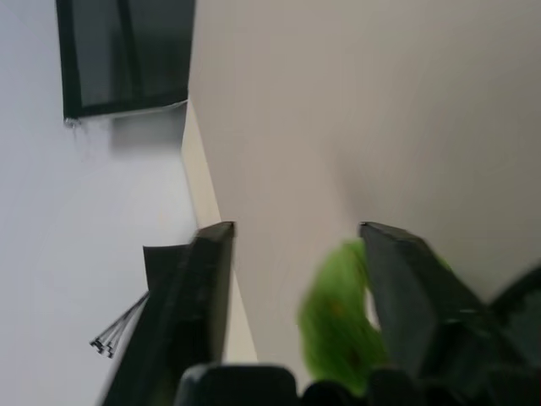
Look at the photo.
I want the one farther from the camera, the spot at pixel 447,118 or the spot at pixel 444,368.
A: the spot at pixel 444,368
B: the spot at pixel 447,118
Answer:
B
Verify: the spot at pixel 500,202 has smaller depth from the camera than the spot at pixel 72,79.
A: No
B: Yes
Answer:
B
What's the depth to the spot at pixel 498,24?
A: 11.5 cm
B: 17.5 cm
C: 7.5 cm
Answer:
A
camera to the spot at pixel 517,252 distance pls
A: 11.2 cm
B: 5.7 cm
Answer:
A
